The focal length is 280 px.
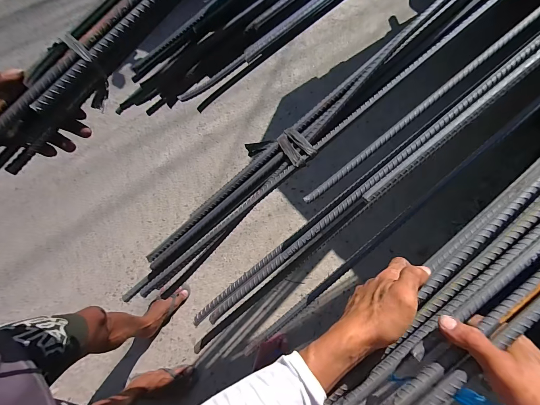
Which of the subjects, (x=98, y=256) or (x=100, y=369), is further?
(x=98, y=256)

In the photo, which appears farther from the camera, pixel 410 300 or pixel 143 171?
pixel 143 171

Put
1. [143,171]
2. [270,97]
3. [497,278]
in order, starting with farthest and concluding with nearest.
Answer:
[270,97] > [143,171] > [497,278]

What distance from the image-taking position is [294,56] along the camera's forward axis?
1893 millimetres

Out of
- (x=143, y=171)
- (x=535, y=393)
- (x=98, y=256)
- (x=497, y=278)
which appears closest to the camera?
(x=535, y=393)

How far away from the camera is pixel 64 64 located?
0.302m

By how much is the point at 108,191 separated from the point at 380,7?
2244 mm

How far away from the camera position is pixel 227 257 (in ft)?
4.361

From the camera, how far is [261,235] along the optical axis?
4.554 feet

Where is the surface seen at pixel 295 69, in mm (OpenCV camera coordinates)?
(165, -859, 1835)

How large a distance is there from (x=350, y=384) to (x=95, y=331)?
0.675 metres

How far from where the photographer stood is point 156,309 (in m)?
1.182

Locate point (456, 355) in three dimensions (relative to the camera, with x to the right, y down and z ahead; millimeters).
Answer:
(169, 139, 258)

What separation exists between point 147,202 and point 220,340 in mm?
733

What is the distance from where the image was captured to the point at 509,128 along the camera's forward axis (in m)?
0.383

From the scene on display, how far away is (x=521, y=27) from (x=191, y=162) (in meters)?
1.365

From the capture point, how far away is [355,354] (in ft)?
0.852

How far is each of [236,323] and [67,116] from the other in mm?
1068

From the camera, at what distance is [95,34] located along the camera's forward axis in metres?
0.307

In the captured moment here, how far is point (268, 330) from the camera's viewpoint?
4.007 ft

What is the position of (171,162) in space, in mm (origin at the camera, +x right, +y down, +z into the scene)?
(-523, -212, 1513)

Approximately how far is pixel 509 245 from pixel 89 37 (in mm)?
496

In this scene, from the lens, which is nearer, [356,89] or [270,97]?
[356,89]
